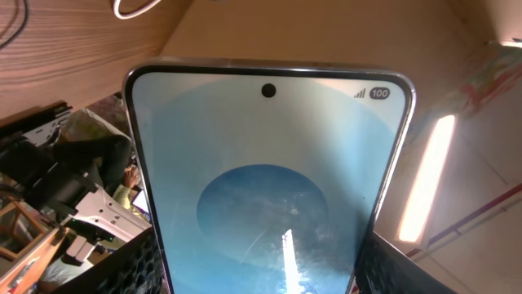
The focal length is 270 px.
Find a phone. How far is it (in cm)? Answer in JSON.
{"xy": [269, 142], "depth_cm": 7.3}
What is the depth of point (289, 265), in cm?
9.3
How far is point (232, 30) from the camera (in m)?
0.81
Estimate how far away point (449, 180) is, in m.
2.13
